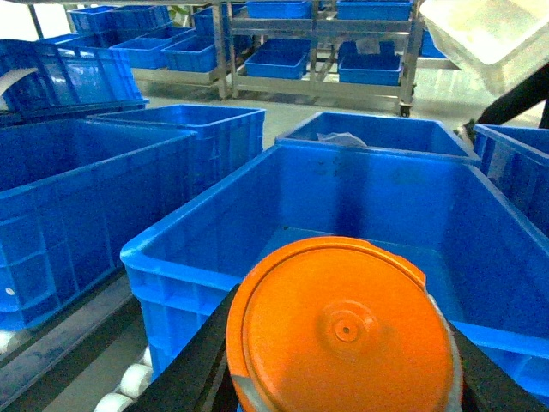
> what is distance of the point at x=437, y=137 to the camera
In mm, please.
881 mm
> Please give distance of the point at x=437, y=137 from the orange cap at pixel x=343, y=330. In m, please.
0.934 m
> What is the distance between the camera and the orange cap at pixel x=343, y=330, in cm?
6.4 cm
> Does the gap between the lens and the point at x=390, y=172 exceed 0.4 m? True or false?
true
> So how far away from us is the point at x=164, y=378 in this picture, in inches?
2.4 in
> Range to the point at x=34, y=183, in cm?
37.2 cm
